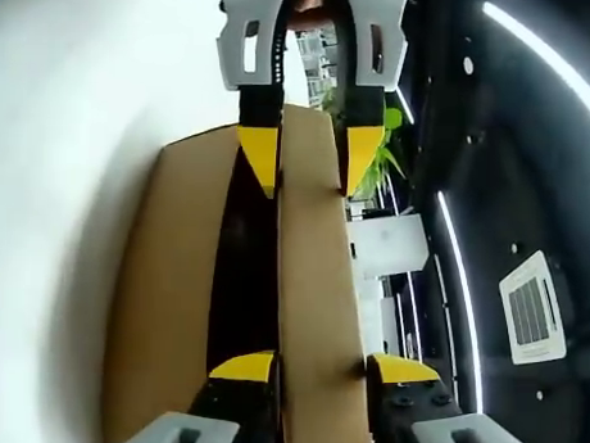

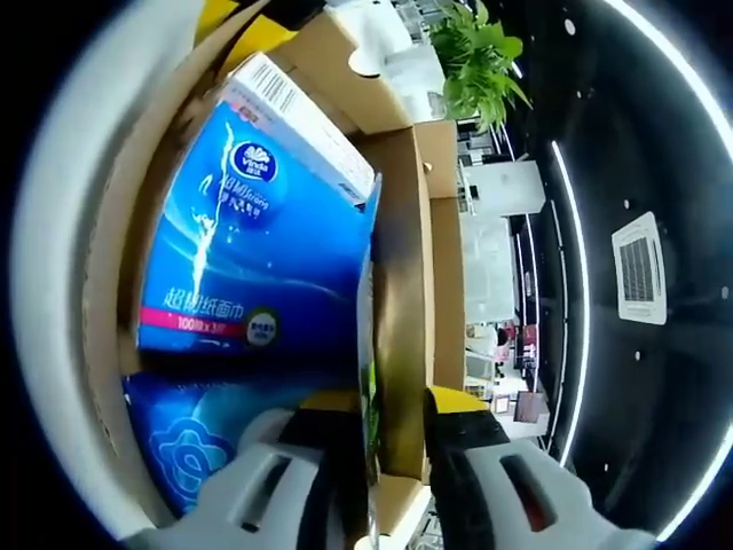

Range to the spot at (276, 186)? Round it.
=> about 0.09 m
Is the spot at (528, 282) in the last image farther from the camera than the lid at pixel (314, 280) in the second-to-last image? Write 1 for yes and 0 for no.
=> 1
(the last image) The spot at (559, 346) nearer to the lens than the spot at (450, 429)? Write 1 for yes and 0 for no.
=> 0
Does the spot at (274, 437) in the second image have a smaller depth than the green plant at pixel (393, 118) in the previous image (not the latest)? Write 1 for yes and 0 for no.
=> 1
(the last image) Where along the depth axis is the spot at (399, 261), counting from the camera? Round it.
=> about 0.16 m
